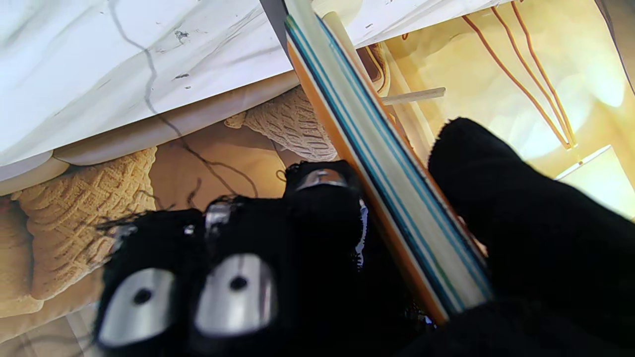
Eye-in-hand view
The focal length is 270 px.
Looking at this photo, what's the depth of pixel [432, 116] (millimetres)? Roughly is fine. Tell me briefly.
Its depth is about 571 millimeters.
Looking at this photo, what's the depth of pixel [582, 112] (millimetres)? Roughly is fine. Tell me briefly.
Its depth is about 648 millimeters.
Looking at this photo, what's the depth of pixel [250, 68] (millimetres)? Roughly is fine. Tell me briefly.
Its depth is about 377 millimeters.
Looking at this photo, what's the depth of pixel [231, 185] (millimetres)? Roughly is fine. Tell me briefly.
Its depth is about 498 millimeters.
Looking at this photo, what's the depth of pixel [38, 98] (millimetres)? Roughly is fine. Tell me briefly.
Its depth is about 257 millimeters.
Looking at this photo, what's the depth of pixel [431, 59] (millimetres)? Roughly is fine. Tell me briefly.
Its depth is about 607 millimeters.
